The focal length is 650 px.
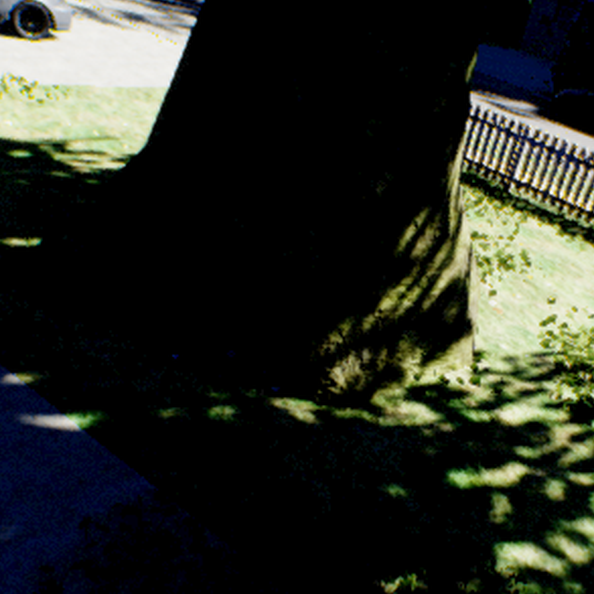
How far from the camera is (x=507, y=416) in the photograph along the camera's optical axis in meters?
5.76

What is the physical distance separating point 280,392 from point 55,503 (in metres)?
1.94

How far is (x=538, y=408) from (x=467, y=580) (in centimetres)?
247

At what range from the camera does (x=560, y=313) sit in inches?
315

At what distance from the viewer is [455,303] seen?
6.15 meters

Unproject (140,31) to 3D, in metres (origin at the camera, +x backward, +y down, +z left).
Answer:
(-18.19, -6.59, 3.66)

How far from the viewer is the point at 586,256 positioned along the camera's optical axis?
1017 centimetres

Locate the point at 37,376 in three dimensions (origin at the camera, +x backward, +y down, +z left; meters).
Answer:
(-5.31, 0.63, 1.86)

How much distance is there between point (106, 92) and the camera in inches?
494

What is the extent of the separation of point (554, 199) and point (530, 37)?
3959 centimetres

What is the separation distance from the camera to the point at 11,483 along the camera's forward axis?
171 inches

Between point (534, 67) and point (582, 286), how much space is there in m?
32.9

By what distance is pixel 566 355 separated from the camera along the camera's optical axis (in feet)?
22.8

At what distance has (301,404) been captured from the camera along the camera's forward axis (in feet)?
17.9

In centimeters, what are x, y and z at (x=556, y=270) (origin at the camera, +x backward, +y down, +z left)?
(-933, -39, -396)

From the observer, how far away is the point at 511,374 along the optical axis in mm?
6450

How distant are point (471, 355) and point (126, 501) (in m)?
3.66
